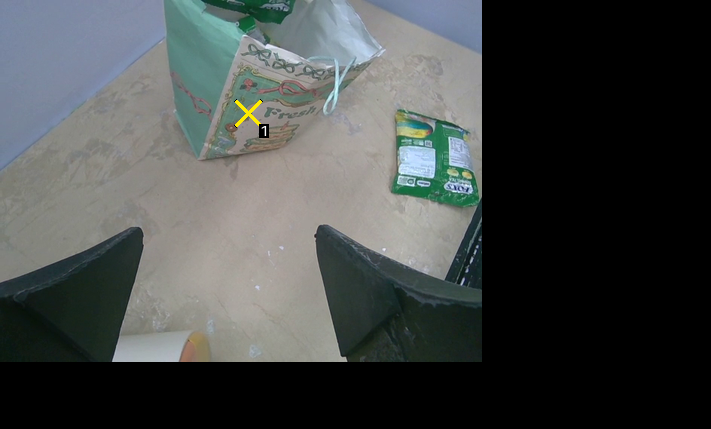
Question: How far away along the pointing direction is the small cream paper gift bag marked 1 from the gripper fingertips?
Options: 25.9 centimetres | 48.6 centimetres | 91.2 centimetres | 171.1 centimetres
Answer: 25.9 centimetres

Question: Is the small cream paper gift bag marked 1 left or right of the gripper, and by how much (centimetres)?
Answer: 1.6 centimetres right

